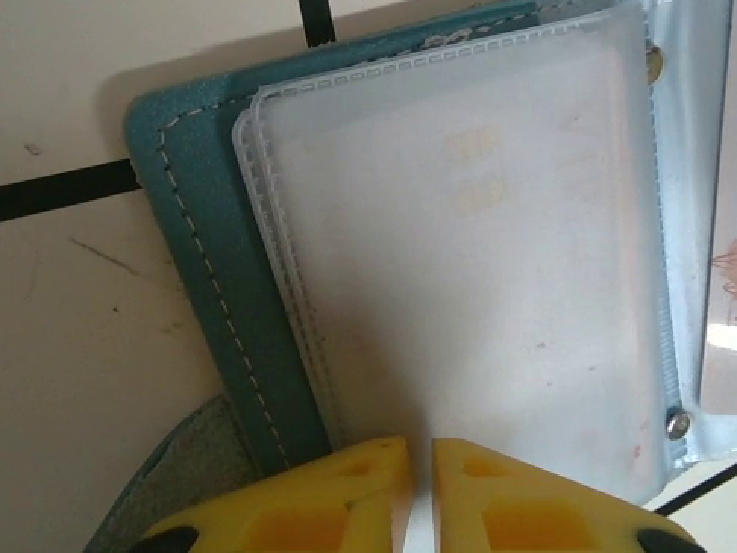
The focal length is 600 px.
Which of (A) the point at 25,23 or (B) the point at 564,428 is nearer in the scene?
(A) the point at 25,23

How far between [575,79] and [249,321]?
0.058m

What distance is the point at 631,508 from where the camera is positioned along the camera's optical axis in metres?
0.067

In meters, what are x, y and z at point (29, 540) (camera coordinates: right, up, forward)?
(-0.045, -0.035, 0.084)

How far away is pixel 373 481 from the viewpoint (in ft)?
0.249

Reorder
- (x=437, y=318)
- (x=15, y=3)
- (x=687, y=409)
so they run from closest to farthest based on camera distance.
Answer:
(x=15, y=3), (x=437, y=318), (x=687, y=409)

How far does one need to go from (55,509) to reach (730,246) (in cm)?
11.6

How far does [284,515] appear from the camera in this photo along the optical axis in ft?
0.238

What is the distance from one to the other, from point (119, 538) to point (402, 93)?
0.212 ft

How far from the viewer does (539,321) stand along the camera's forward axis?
0.310 feet

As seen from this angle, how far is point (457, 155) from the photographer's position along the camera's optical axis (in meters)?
0.081

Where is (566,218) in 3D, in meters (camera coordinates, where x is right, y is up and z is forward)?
(0.031, 0.009, 0.091)

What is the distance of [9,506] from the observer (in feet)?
0.267

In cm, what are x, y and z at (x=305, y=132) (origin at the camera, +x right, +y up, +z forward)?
(-0.8, 1.8, 7.4)

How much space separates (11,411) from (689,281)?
10.9cm

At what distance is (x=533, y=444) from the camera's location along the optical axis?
0.102 meters

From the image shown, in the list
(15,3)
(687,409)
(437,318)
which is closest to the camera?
(15,3)

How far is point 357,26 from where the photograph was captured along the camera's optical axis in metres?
0.079

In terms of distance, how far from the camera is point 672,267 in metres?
0.105

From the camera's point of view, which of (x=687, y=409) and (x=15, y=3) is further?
(x=687, y=409)

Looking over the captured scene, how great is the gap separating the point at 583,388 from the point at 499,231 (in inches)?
1.39

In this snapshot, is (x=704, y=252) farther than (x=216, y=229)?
Yes
